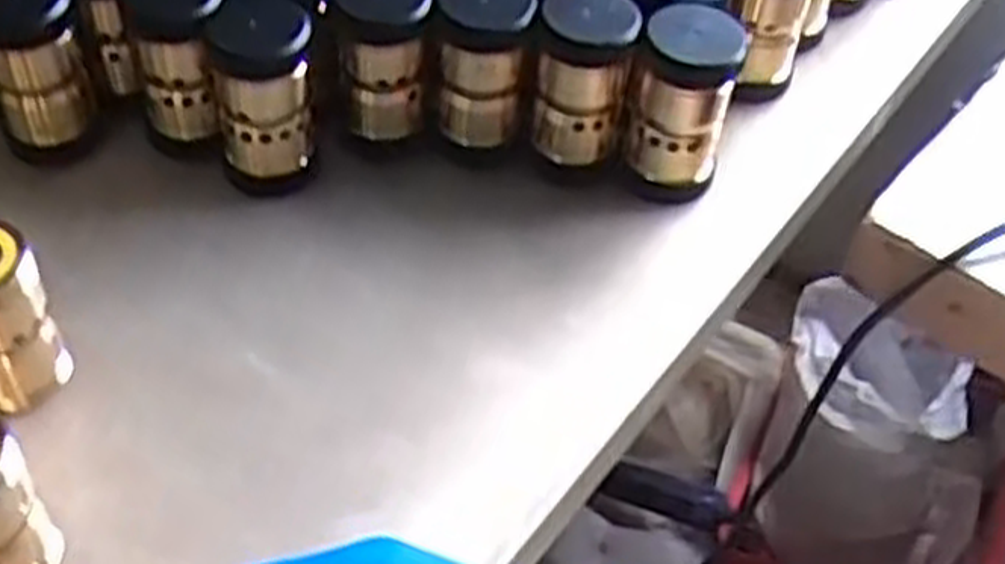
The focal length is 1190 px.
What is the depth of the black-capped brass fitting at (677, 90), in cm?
52.5
